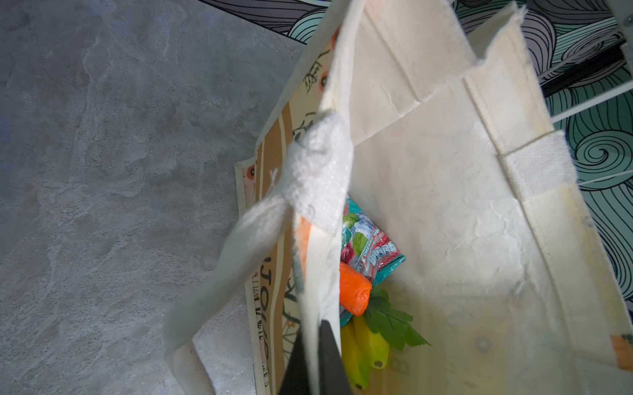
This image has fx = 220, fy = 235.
lens-to-banana at pixel [372, 344] distance ... 21.7 cm
estimated width of the banana at pixel [372, 344] ... 2.4 cm
the carrot range from camera ... 23.0 cm
